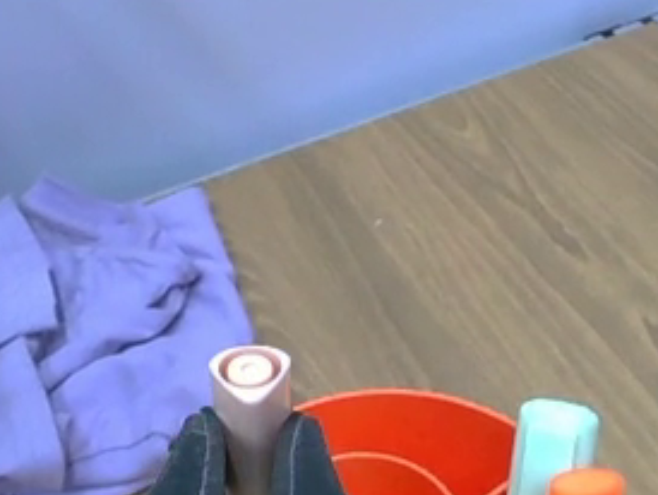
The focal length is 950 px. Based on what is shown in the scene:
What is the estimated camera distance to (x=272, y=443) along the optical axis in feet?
0.430

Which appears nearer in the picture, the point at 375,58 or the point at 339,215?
the point at 339,215

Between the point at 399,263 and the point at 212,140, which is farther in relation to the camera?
the point at 212,140

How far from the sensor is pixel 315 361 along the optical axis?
0.470 m

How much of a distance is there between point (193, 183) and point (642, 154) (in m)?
0.277

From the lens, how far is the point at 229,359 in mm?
141

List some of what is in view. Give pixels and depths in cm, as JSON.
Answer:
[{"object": "green marker", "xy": [551, 455], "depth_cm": 27.2}, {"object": "pale pink pen", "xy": [248, 378], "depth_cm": 13.6}, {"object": "orange tub", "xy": [416, 412], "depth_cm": 32.7}]

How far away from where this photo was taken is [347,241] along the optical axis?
533mm

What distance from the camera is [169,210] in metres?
0.554

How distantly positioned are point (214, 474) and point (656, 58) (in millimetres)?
559

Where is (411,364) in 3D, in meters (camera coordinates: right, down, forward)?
(0.040, 0.057, 0.458)

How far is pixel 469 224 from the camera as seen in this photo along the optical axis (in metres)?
0.525

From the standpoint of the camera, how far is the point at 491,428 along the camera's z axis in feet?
1.033

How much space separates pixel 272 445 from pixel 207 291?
376 millimetres

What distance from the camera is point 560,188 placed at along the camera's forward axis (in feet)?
1.751

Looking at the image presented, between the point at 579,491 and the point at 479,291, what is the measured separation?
237 mm

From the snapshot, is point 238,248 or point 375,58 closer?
point 238,248

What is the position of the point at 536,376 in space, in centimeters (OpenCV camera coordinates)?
(9.6, 6.0, 43.9)
